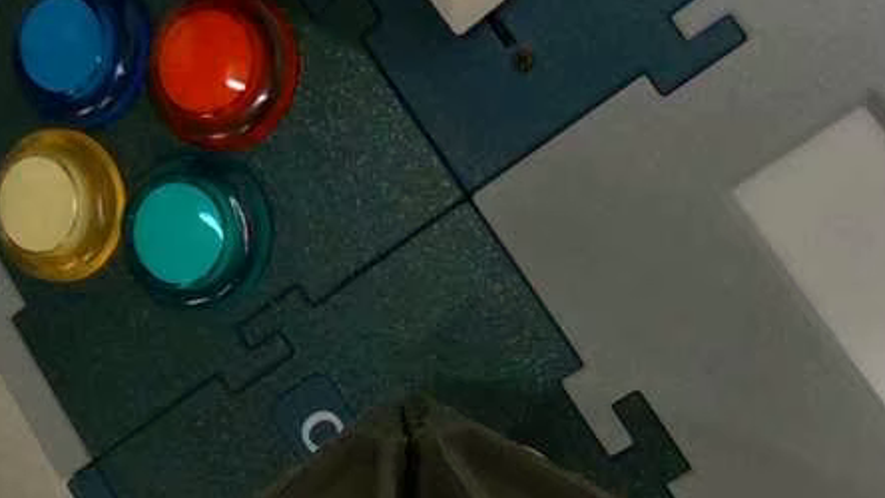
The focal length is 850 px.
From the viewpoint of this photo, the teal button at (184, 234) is 0.17 m away.
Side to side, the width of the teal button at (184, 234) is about 0.02 m.
